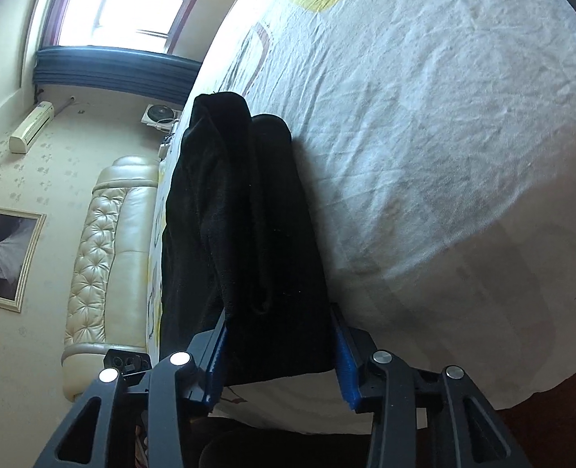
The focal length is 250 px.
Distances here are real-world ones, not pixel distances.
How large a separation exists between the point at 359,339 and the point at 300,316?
2.9cm

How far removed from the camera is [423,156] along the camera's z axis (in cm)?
8.2

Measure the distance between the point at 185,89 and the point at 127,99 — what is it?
2.658 feet

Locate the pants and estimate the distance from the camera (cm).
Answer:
(246, 235), 11.8 cm

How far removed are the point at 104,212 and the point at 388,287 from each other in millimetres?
1983

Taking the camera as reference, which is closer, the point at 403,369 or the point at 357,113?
the point at 403,369

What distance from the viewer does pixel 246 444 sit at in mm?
245

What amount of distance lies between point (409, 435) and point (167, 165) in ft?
5.983

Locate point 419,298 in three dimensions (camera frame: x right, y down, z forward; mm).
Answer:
(49, 24, 82)

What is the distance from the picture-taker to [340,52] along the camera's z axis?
0.133 meters

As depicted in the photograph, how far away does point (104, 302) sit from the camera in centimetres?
112.9

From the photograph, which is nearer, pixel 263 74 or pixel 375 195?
pixel 375 195

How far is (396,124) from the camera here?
0.309 feet

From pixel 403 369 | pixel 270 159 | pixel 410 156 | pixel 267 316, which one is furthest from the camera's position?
pixel 270 159

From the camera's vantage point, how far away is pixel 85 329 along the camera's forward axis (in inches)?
38.99

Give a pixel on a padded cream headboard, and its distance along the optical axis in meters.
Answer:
[103,251], 1.319 meters

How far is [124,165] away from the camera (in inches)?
68.82

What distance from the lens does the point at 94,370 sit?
874 mm

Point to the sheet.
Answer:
(443, 137)

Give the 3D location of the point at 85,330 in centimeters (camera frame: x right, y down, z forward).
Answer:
(-114.7, 53.0, 98.4)
